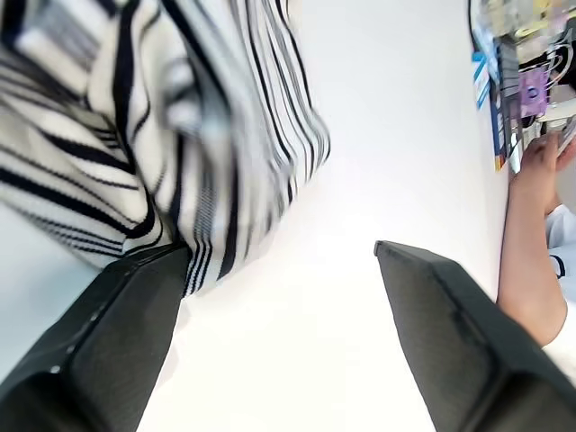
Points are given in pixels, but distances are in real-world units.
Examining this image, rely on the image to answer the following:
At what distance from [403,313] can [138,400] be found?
0.251ft

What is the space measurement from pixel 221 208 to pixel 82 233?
0.131ft

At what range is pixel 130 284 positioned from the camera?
63mm

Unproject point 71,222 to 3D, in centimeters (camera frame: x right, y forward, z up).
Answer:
(-5.8, 7.4, 0.3)

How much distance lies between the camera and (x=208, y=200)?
0.092 metres

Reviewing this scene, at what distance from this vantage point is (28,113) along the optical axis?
0.070m

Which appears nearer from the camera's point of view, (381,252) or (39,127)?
(39,127)

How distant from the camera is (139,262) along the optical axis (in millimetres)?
70

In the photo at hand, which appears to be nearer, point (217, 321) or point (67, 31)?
point (67, 31)

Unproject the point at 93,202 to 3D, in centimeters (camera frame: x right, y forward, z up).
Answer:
(-5.3, 7.5, 0.8)

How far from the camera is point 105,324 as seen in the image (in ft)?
0.185

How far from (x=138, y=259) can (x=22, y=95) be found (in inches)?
2.09

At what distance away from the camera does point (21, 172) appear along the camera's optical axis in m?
0.068

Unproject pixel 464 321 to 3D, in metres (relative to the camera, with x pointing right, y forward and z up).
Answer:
(0.036, 0.056, -0.018)

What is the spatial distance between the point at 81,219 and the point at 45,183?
0.46 inches

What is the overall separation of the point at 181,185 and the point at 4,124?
4.6cm

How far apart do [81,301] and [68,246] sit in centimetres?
2.4

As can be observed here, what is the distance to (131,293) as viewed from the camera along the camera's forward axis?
2.51 inches

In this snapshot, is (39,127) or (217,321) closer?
(39,127)

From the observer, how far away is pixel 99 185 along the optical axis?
2.96 inches

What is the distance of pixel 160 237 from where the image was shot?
8.9 cm
